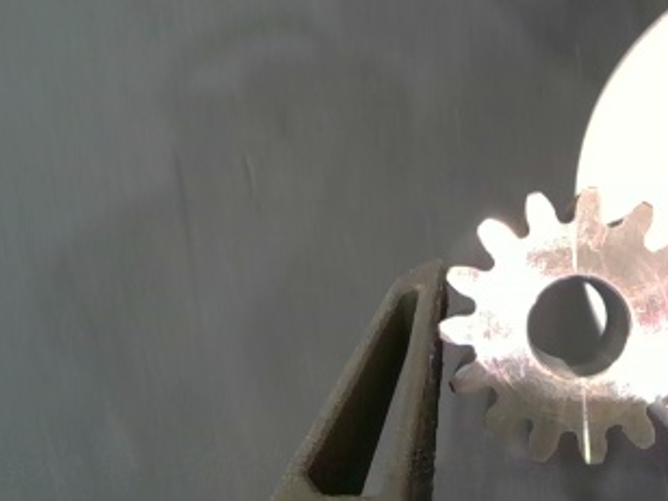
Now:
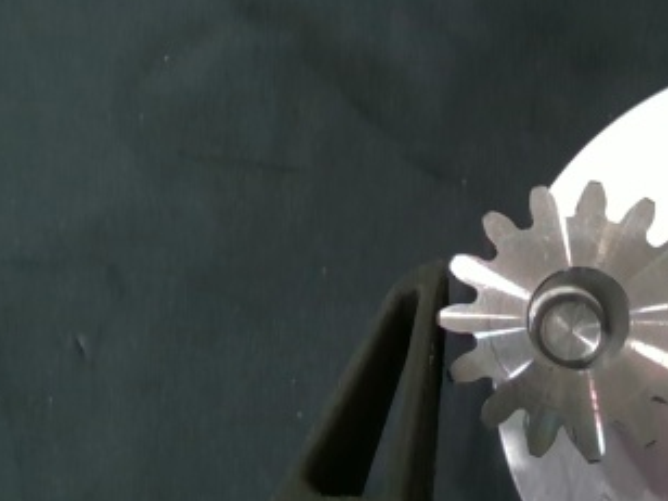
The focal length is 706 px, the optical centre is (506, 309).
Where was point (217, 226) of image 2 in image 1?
[349, 70]
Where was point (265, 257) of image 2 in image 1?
[388, 97]
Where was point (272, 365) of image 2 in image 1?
[388, 186]
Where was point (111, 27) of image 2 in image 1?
out of view
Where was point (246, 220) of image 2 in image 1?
[373, 66]
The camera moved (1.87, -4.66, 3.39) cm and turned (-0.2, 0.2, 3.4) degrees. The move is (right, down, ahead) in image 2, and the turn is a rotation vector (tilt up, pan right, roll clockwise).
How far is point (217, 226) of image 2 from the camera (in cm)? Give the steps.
In image 1: (349, 70)
Lens distortion: small
Without the rotation = (349, 70) rotated by (0.2, -0.2, -3.4) degrees = (332, 77)
Disparity in y = 77 - 226 = -149 px
Pixels from centre = 77 - 309 = -232 px
Depth = (focal length × move down - pixels from centre × move ahead) / disparity = (706 × (-4.66) - (-232) × 3.39) / (-149) = (-3289.96 - (-786.48)) / (-149) = -2503.48 / (-149) = 16.8 cm
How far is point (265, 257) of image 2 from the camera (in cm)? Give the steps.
In image 1: (388, 97)
Lens distortion: small
Without the rotation = (388, 97) rotated by (0.2, -0.2, -3.4) degrees = (373, 102)
Disparity in y = 102 - 257 = -155 px
Pixels from centre = 102 - 309 = -207 px
Depth = (focal length × move down - pixels from centre × move ahead) / disparity = (706 × (-4.66) - (-207) × 3.39) / (-155) = (-3289.96 - (-701.73)) / (-155) = -2588.23 / (-155) = 16.7 cm
